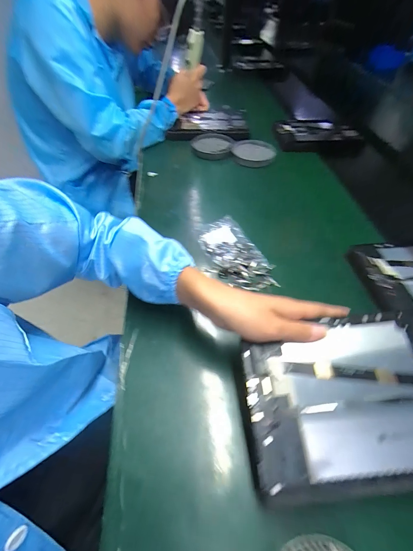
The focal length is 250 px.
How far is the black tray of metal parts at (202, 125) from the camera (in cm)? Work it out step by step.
Opposite edges: (167, 132), (249, 132)
Actual size ≈ 26.2 cm
Apparent size = 249 - 167 = 82 px
Depth = focal length * actual size / apparent size = 250 * 26.2 / 82 = 79.9 cm
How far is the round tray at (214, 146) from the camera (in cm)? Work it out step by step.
Opposite edges: (191, 145), (232, 145)
Actual size ≈ 11.9 cm
Apparent size = 232 - 191 = 41 px
Depth = focal length * actual size / apparent size = 250 * 11.9 / 41 = 72.6 cm
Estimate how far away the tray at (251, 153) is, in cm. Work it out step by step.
Opposite edges: (231, 153), (276, 153)
Actual size ≈ 12.6 cm
Apparent size = 276 - 231 = 45 px
Depth = focal length * actual size / apparent size = 250 * 12.6 / 45 = 70.0 cm
